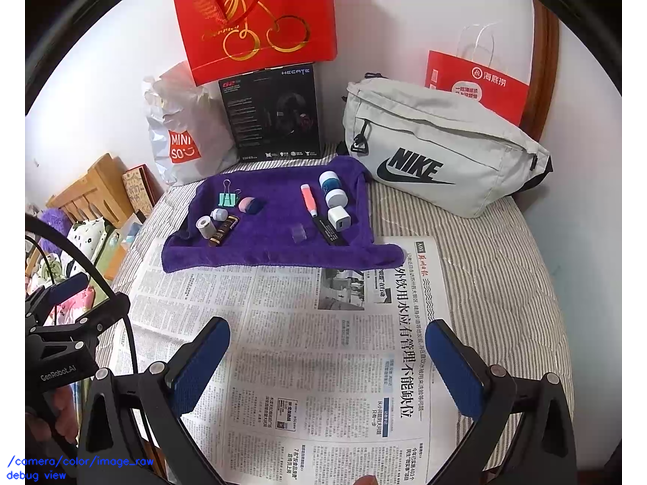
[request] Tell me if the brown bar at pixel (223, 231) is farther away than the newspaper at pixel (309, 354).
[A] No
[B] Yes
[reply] B
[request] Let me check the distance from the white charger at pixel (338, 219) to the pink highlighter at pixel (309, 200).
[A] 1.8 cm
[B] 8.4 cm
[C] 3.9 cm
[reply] B
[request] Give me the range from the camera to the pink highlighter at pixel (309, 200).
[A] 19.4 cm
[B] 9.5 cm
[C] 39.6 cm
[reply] C
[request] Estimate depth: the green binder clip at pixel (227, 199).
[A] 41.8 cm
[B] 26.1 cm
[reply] A
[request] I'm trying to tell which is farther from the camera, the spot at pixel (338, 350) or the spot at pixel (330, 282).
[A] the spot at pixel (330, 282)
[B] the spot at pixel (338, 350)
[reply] A
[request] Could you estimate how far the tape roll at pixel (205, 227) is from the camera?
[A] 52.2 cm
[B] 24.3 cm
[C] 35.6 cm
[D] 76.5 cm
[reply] C
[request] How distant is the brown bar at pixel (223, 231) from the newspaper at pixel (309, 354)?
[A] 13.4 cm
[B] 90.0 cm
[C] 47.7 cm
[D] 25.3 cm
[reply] D
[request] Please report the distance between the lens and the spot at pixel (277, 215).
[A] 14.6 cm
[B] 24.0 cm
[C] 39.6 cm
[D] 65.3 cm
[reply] C
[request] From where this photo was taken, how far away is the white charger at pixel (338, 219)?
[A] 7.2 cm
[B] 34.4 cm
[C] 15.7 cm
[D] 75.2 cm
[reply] B
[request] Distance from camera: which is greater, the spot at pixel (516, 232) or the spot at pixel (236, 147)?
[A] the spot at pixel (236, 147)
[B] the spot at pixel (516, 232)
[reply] A
